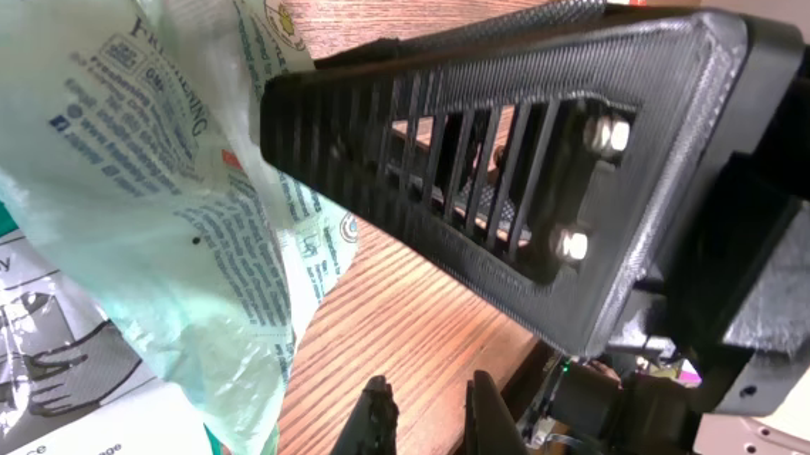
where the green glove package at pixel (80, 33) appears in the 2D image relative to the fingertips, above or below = Above.
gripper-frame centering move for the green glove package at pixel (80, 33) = Left 7 centimetres and up 7 centimetres.
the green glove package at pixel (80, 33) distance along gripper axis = 3 centimetres.
